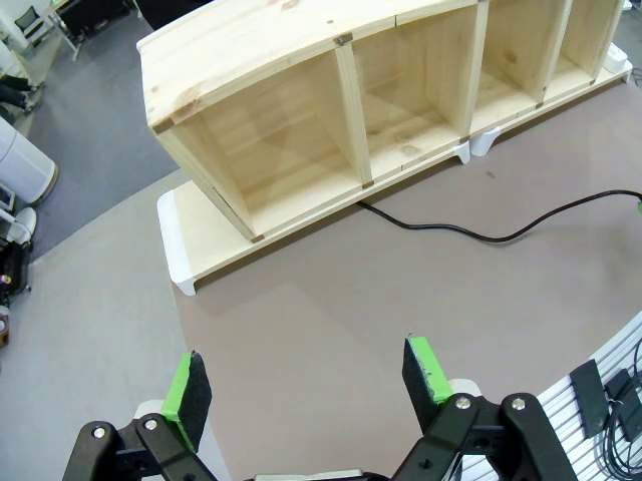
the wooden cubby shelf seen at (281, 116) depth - 60.6 centimeters
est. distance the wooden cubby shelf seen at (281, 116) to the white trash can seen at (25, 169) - 183.7 centimeters
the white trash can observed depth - 152.0 centimeters
